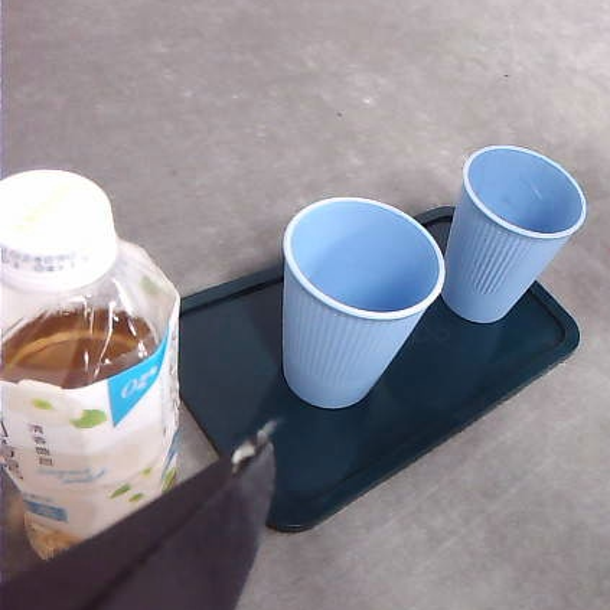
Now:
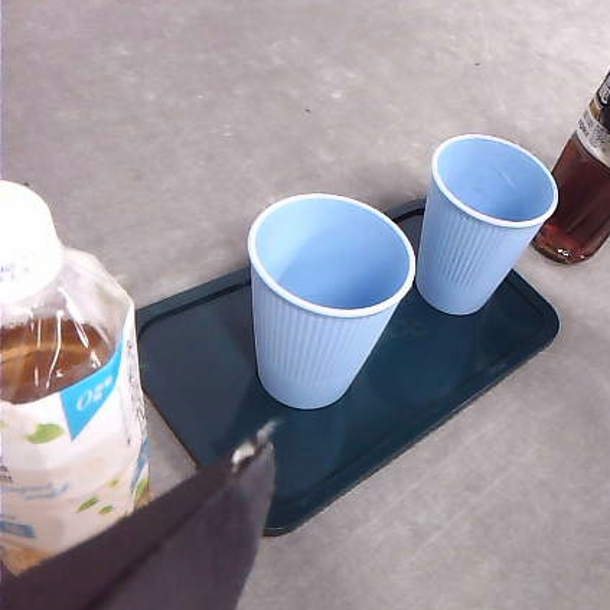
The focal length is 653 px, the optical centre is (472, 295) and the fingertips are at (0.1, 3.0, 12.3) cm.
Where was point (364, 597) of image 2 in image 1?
[379, 598]
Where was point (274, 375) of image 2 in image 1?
[299, 373]
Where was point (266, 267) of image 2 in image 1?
[300, 267]
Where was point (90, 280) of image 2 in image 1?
[140, 272]
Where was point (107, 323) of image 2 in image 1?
[153, 315]
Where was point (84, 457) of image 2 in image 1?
[122, 444]
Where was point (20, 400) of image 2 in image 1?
[70, 385]
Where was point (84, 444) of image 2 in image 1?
[124, 431]
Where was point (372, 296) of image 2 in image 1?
[402, 300]
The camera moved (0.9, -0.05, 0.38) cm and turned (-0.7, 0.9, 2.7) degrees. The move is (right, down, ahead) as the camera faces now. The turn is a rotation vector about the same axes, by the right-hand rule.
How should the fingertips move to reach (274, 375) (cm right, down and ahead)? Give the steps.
Match in image 1: (299, 373)
Lens distortion: small
Corrected for the turn = (299, 373) rotated by (0.7, -0.9, -2.7) degrees = (292, 374)
Parallax in x = 292 - 274 = 18 px
Pixels from centre = 292 - 472 = -180 px
Depth = (focal length * move right - pixels from centre * move ahead) / parallax = (653 * 0.9 - (-180) * 0.38) / 18 = (587.7 - (-68.4)) / 18 = 656.1 / 18 = 36.5 cm
Right of the camera = (x - centre x) * depth / focal length = (274 - 472) * 36.5 / 653 = -11.1 cm
Down from the camera = (y - centre y) * depth / focal length = (375 - 295) * 36.5 / 653 = 4.5 cm
Offset = (right, down, depth) - fingertips = (-11.1, 4.5, 36.5) - (0.1, 3.0, 12.3) = (-11.2, 1.5, 24.2) cm
Is that point where the fingertips would close? no
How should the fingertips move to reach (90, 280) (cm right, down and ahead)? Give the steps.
Match in image 1: (140, 272)
Lens distortion: small
Corrected for the turn = (140, 272) rotated by (0.7, -0.9, -2.7) degrees = (126, 280)
Parallax in x = 126 - 90 = 36 px
Pixels from centre = 126 - 472 = -346 px
Depth = (focal length * move right - pixels from centre * move ahead) / parallax = (653 * 0.9 - (-346) * 0.38) / 36 = (587.7 - (-131.48)) / 36 = 719.18 / 36 = 20.0 cm
Right of the camera = (x - centre x) * depth / focal length = (90 - 472) * 20.0 / 653 = -11.7 cm
Down from the camera = (y - centre y) * depth / focal length = (280 - 295) * 20.0 / 653 = -0.5 cm
Offset = (right, down, depth) - fingertips = (-11.7, -0.5, 20.0) - (0.1, 3.0, 12.3) = (-11.8, -3.5, 7.7) cm
Is that point where the fingertips would close? no
